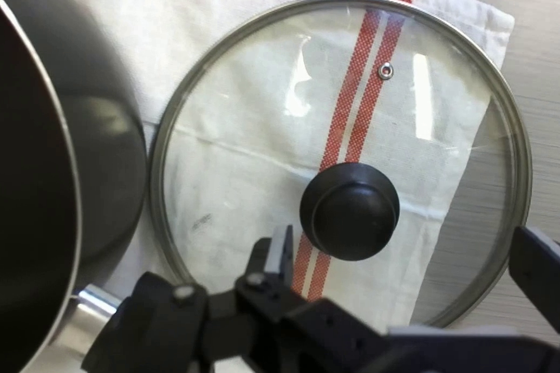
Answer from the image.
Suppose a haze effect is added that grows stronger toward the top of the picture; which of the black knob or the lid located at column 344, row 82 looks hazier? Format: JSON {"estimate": "the lid"}
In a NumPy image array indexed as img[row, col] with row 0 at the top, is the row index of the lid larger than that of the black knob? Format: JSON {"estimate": "no"}
